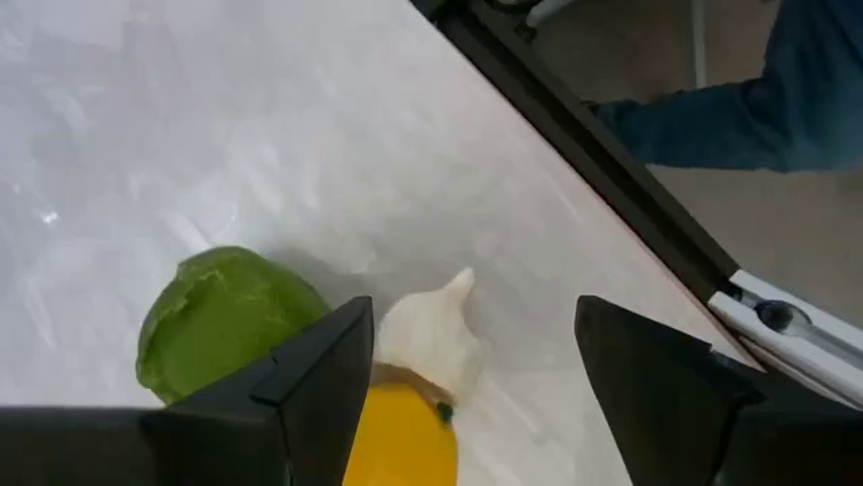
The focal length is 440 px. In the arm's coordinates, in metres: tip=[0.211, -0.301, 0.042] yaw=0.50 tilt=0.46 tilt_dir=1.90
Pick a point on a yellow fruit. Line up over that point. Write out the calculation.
Yellow fruit: at (406, 447)
Spot straight below the gripper: (454, 315)
Gap right in the image ≈ -0.018 m
Gap up in the image ≈ -0.038 m
Image right, in the arm's axes = (cos(yaw), sin(yaw)) = (cos(0.50), sin(0.50)) = (0.878, 0.479)
Image up, in the arm's axes = (-sin(yaw), cos(yaw)) = (-0.479, 0.878)
Move = gap right × image right + gap up × image up = -0.018 × (0.878, 0.479) + (-0.038) × (-0.479, 0.878) = (0.002, -0.042) m
New position = tip + move = (0.211, -0.301) + (0.002, -0.042) = (0.213, -0.343) m
Distance to move = √(0.002² + (-0.042)²) = 0.042 m
Already lined up (within 0.02 m)? 0.042 ≥ 0.02, so no
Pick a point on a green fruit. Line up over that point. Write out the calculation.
Green fruit: at (235, 304)
Spot straight below the gripper: (454, 315)
Gap right in the image ≈ -0.061 m
Gap up in the image ≈ 0.005 m
Image right, in the arm's axes = (cos(yaw), sin(yaw)) = (cos(0.50), sin(0.50)) = (0.878, 0.479)
Image up, in the arm's axes = (-sin(yaw), cos(yaw)) = (-0.479, 0.878)
Move = gap right × image right + gap up × image up = -0.061 × (0.878, 0.479) + 0.005 × (-0.479, 0.878) = (-0.056, -0.025) m
New position = tip + move = (0.211, -0.301) + (-0.056, -0.025) = (0.155, -0.326) m
Distance to move = √((-0.056)² + (-0.025)²) = 0.061 m
Already lined up (within 0.02 m)? 0.061 ≥ 0.02, so no
